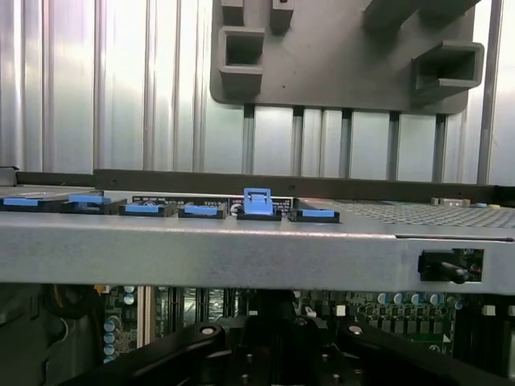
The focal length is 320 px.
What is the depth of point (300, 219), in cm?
11.0
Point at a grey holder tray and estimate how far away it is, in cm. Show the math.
Location: (397, 55)
Edges: (212, 57), (483, 57)
Span in pixels = 483 - 212 = 271 px
True span ≈ 19.1 cm
Distance from the camera = focal length × true span / span in pixels = 320 × 19.1 / 271 = 22.6 cm
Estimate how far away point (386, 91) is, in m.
0.252
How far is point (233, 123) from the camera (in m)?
0.251
